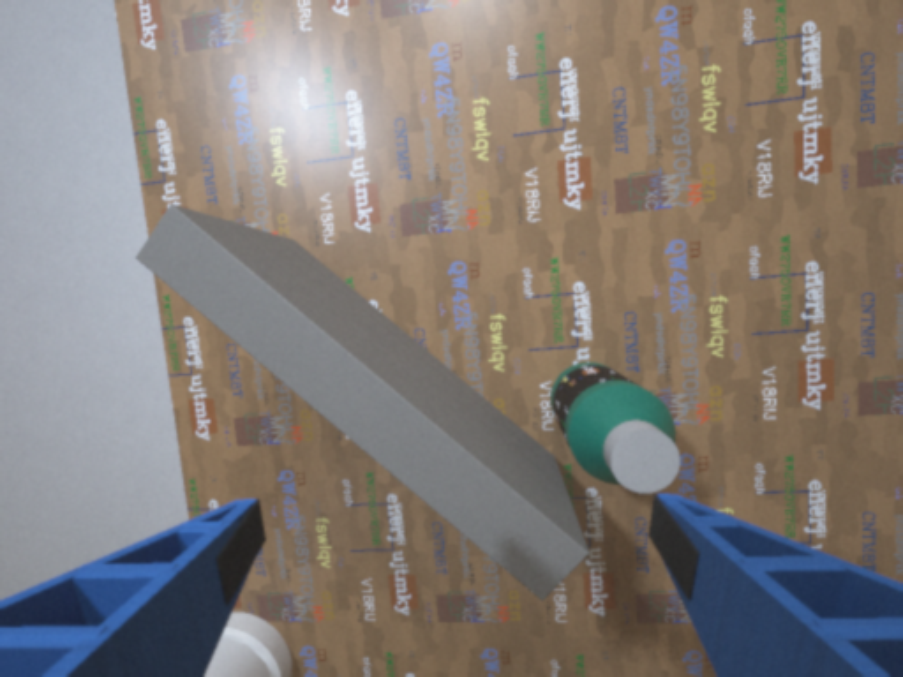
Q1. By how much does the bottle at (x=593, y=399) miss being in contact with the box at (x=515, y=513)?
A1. 0.8 in

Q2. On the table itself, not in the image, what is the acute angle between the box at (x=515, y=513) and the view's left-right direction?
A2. 39°

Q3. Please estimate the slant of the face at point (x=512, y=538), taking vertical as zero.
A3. 90°

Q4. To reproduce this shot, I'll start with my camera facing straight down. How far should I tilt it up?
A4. 8°

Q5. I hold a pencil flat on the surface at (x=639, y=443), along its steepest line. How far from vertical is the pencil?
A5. 90°

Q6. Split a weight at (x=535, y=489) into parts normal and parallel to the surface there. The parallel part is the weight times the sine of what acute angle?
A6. 90°

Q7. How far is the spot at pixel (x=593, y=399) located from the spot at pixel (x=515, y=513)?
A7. 2.9 in

